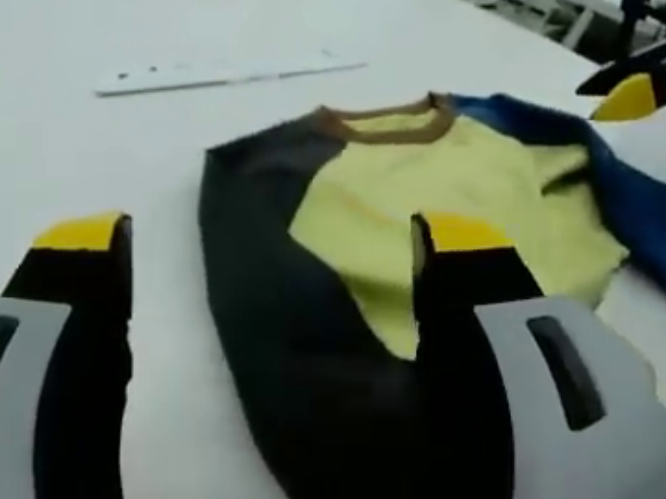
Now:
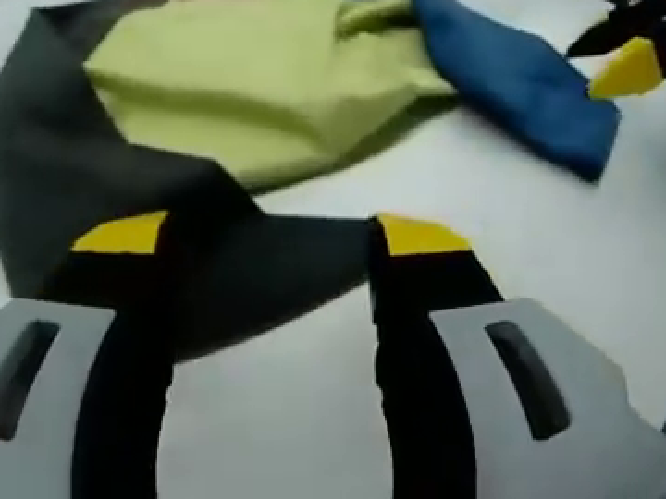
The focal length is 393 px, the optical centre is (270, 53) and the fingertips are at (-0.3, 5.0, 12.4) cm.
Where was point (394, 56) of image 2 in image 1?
[583, 222]
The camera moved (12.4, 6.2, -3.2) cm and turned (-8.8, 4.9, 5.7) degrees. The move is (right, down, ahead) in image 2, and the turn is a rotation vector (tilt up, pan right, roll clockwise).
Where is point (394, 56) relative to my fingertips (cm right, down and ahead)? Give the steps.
In image 1: (583, 222)
Lens distortion: too large to triangulate
Depth ~ 25.3 cm
Right of the camera ~ 8.3 cm
Down from the camera ~ 0.2 cm
Offset = (right, down, depth) - fingertips = (8.3, 0.2, 25.3) - (-0.3, 5.0, 12.4) = (8.6, -4.8, 12.9) cm
Between the fingers? no
